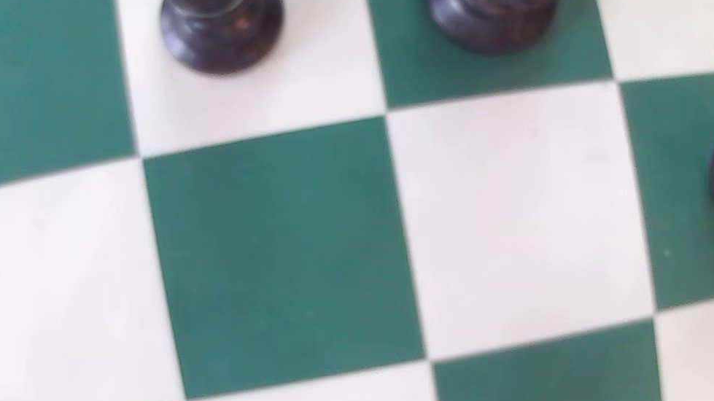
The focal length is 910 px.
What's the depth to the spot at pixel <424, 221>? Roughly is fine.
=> roughly 13 centimeters
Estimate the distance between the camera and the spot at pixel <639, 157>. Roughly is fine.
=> roughly 13 centimeters
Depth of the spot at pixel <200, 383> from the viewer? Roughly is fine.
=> roughly 13 centimeters
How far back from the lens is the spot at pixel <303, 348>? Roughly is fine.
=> roughly 13 centimeters
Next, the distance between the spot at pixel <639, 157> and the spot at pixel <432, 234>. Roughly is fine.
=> roughly 4 centimeters
